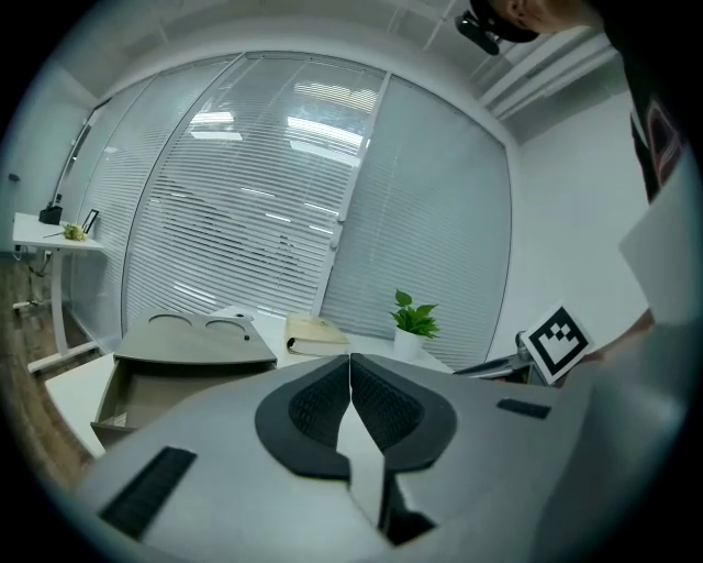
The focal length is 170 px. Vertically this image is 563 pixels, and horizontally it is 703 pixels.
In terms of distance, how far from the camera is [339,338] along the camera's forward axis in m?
0.45

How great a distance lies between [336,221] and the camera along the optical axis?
642mm

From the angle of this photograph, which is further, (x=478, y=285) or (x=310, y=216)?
(x=478, y=285)

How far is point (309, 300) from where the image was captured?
635 millimetres

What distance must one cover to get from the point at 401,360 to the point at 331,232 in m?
0.53

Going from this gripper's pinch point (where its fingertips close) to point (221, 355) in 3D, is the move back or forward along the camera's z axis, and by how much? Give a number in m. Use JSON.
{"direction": "forward", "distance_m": 0.089}

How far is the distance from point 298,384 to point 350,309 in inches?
23.81

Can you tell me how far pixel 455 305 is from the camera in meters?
0.76

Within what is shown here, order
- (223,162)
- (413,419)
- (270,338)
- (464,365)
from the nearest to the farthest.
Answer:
(413,419)
(270,338)
(223,162)
(464,365)

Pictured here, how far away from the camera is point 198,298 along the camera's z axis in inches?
21.80

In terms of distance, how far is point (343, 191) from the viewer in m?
0.65

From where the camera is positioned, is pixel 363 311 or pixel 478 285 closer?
pixel 363 311

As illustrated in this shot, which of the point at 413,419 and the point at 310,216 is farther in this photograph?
the point at 310,216

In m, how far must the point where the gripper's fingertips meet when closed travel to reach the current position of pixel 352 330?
0.58

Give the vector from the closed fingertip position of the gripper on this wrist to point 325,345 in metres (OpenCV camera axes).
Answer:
(-0.069, 0.124, 0.296)

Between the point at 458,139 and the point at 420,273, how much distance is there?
3.166 feet

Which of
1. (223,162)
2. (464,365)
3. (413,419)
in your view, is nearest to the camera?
(413,419)

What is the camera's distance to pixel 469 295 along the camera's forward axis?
783 mm

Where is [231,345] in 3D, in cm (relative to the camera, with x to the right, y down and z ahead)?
(-20.0, 11.7, 23.4)

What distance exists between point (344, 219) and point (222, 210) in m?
0.52

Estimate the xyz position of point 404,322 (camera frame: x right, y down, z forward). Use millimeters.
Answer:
(185, 153, 528)

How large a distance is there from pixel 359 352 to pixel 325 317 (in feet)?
0.71

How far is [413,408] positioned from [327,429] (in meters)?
0.06

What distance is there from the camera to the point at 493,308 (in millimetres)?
829

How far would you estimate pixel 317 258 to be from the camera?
0.64 meters

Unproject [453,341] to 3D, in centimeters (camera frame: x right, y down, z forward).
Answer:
(55.4, 34.5, 77.0)

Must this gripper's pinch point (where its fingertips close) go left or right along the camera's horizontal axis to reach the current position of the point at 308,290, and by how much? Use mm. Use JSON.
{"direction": "left", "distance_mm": 169}
